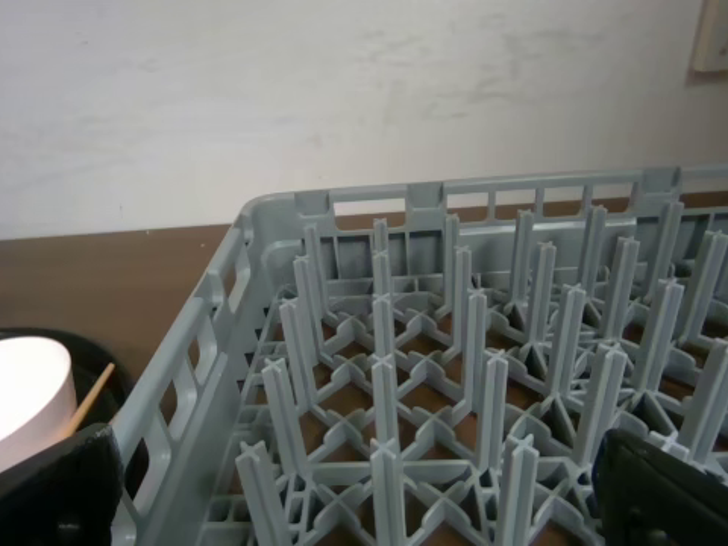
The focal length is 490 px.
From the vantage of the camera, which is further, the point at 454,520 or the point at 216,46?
the point at 216,46

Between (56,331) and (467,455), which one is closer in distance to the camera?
(467,455)

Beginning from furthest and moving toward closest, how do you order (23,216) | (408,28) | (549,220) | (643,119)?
(23,216) → (643,119) → (408,28) → (549,220)

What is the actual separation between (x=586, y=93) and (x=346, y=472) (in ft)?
1.68

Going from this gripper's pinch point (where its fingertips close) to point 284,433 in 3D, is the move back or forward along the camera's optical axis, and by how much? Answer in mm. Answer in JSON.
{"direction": "forward", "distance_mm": 164}

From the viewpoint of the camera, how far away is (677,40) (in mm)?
546

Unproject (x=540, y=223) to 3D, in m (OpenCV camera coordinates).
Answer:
(0.139, -0.039, 0.392)

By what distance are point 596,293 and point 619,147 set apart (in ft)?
0.92

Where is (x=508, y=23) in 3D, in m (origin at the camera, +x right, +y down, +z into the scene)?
(0.158, -0.273, 0.538)

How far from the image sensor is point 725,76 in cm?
56.3

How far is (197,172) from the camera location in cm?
61.5

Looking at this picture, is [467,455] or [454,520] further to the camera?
[467,455]

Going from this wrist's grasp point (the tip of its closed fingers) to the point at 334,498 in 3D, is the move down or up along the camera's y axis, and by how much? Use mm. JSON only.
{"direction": "down", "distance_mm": 84}

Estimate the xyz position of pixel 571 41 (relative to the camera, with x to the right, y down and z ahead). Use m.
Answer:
(0.229, -0.256, 0.547)

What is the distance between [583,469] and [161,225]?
570mm

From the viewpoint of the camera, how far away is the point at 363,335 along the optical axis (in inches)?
15.09

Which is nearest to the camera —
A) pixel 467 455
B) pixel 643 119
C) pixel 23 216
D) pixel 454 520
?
pixel 454 520

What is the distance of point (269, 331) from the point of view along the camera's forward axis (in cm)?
40.1

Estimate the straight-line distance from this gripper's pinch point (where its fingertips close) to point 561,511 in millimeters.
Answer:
200

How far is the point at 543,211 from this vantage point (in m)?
0.44

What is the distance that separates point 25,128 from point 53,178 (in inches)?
2.61

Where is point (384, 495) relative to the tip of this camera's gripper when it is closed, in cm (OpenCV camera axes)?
(1.1, 5.7, 10.7)

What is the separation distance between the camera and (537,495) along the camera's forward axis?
0.833ft

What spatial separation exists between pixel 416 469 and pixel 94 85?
0.56m

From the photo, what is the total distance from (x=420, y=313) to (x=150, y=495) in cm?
24.1

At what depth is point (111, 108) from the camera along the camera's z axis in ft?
1.90

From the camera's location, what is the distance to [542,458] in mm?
275
